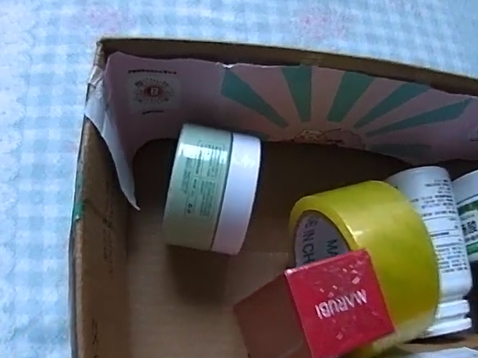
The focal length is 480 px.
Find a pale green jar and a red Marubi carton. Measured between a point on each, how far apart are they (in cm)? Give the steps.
Pale green jar: pixel (213, 189), depth ~ 23.7 cm
Red Marubi carton: pixel (319, 313), depth ~ 19.3 cm
Difference in the image plane ~ 7.1 cm
Depth difference = 23.7 - 19.3 = 4.4 cm
Distance = sqrt(difference in the image plane**2 + depth difference**2) = sqrt(7.1**2 + 4.4**2) = 8.4 cm
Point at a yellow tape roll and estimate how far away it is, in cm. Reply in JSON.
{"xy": [377, 236], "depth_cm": 21.9}
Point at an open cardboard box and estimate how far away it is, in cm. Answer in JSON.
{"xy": [100, 349], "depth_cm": 20.0}
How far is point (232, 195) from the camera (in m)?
0.238
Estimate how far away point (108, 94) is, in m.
0.224
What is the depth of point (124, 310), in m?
0.263
